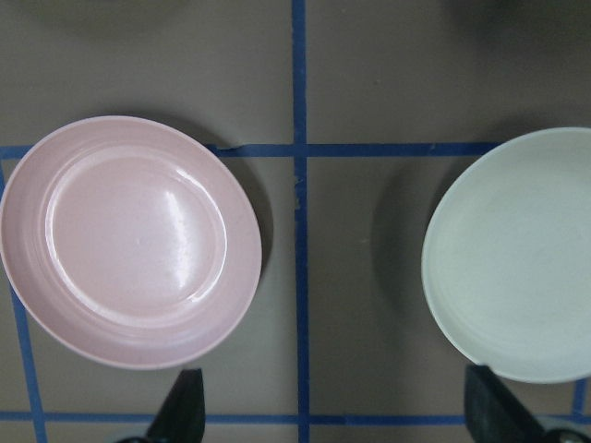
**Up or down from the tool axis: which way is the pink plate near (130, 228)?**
up

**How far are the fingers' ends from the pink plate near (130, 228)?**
about 229 mm

